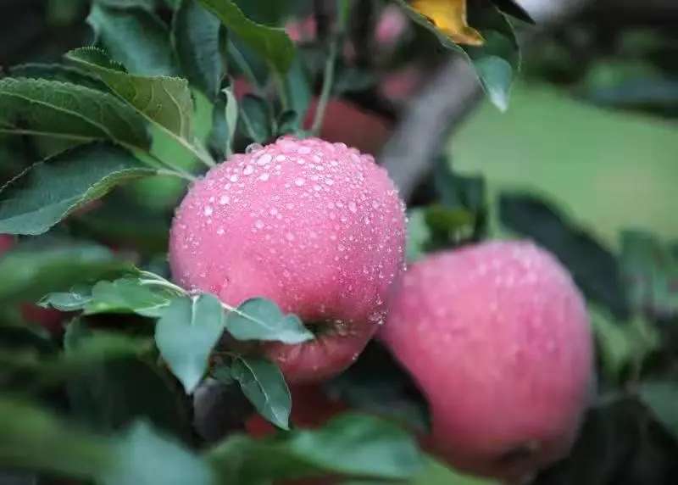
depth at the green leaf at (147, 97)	574 millimeters.
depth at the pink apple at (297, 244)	554 millimeters.
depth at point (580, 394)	729 millimeters.
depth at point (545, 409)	713 millimeters.
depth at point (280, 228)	556 millimeters.
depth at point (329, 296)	556 millimeters.
